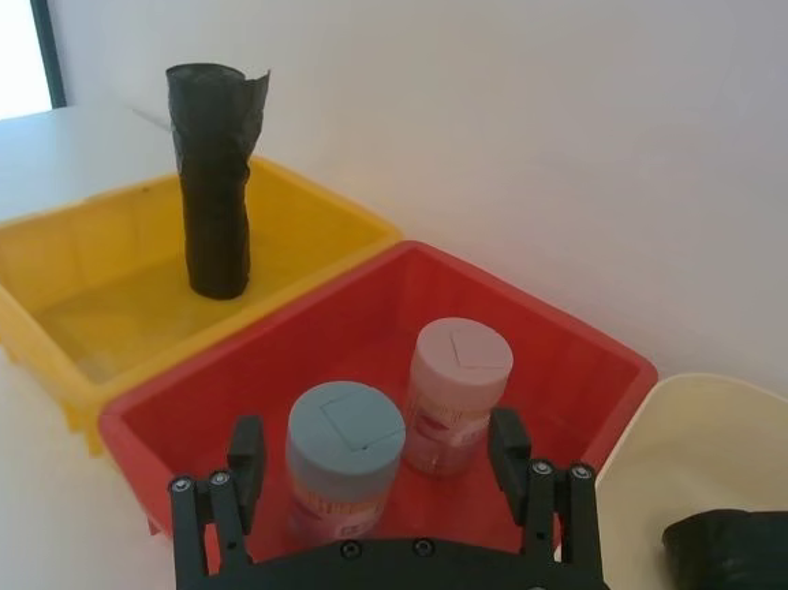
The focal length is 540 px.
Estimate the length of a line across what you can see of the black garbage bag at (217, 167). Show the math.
Real size ≈ 16.3 cm
Edge pixels: (217, 64), (217, 298)
Apparent size = 298 - 64 = 234 px
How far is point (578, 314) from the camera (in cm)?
39.5
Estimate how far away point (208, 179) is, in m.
0.35
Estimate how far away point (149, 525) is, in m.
0.27
